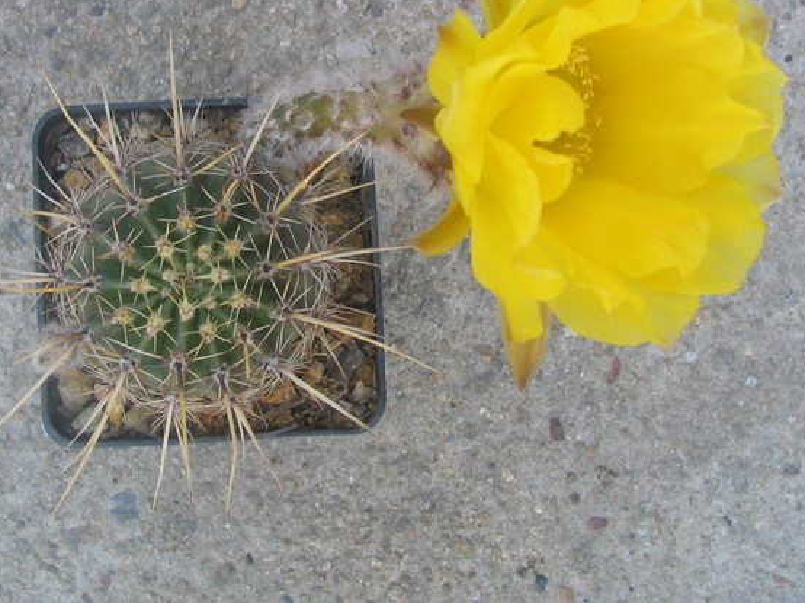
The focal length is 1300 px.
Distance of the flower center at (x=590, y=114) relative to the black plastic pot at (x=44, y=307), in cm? Roughly 13.3 cm in a straight line.
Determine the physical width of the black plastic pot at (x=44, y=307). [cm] About 8.9 cm.
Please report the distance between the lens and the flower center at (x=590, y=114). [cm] That's 23.0 cm.
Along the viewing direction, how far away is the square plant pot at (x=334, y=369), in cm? I'd estimate 30.7 cm.
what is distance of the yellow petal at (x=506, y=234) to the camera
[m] 0.209 m or so.
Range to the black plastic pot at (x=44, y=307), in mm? Maybe 293 mm.
